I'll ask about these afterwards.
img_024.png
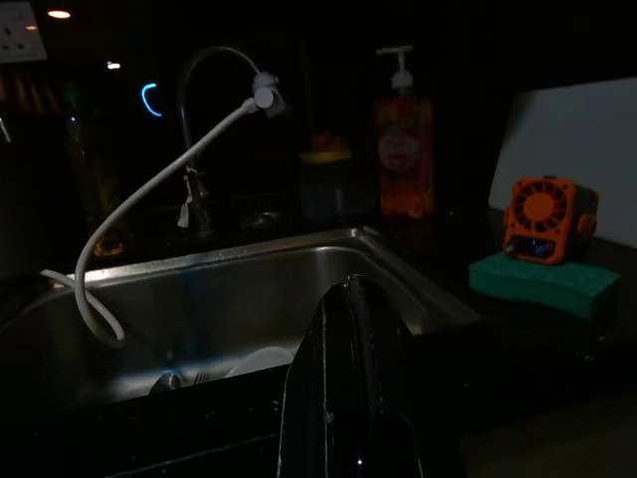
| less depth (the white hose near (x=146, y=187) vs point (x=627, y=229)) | point (x=627, y=229) |
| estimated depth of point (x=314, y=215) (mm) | 752 |
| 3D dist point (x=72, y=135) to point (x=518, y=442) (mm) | 690 |
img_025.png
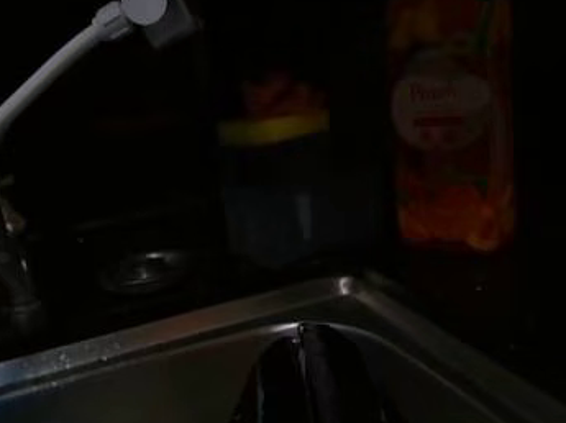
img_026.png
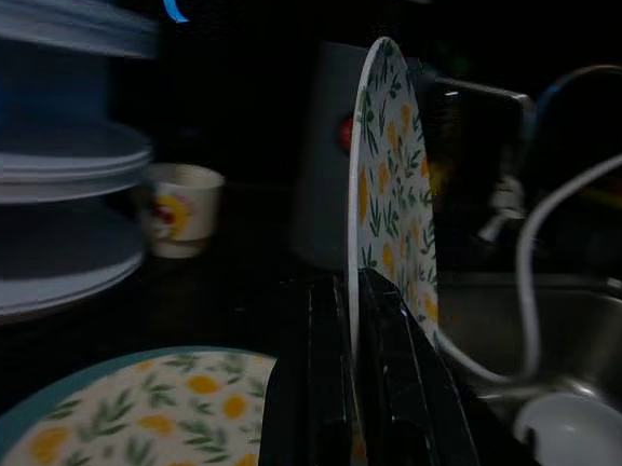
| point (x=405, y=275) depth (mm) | 201 |
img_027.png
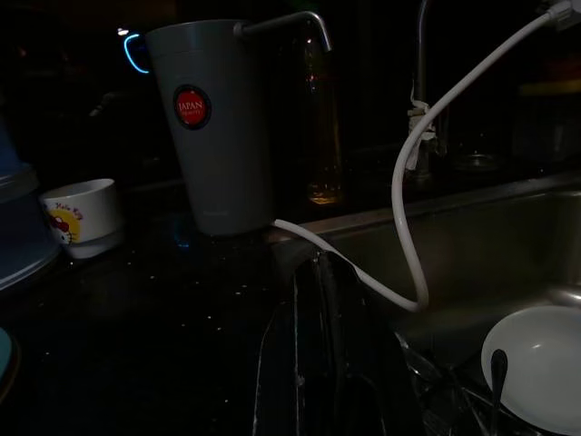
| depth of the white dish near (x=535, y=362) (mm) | 461 |
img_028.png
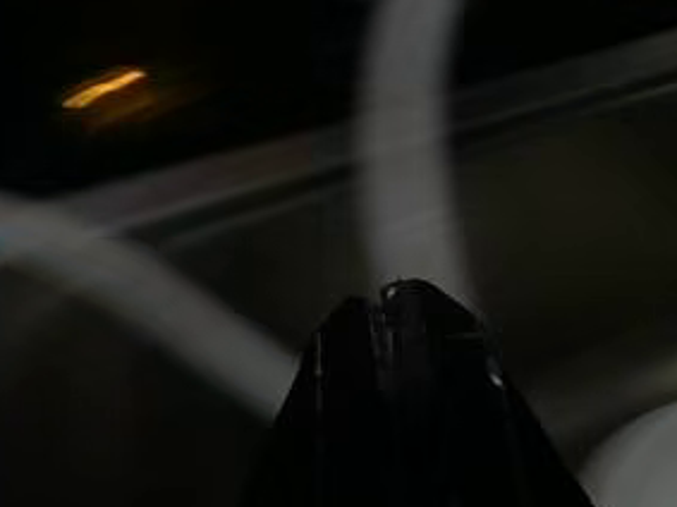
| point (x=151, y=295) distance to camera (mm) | 357 |
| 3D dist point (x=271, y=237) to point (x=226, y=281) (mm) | 24 |
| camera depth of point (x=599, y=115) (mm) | 450 |
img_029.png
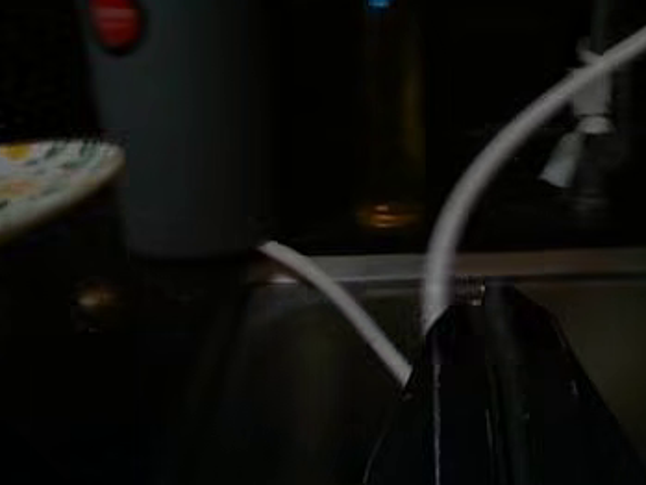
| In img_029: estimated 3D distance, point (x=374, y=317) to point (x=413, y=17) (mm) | 206 |
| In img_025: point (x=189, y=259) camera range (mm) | 577 |
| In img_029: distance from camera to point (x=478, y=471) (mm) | 68 |
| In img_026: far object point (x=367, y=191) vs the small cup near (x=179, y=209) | small cup near (x=179, y=209) |
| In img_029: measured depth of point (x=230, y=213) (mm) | 507 |
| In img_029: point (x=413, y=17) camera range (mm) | 499 |
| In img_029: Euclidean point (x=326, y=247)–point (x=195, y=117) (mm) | 135 |
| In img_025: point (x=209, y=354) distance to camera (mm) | 506 |
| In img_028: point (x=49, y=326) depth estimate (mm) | 337 |
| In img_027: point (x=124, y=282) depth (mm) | 382 |
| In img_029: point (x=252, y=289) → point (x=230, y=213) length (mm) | 54 |
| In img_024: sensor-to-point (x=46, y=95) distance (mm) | 660 |
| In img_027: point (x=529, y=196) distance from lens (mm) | 529 |
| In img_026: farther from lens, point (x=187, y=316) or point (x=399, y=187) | point (x=187, y=316) |
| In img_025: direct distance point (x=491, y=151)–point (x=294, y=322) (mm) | 194 |
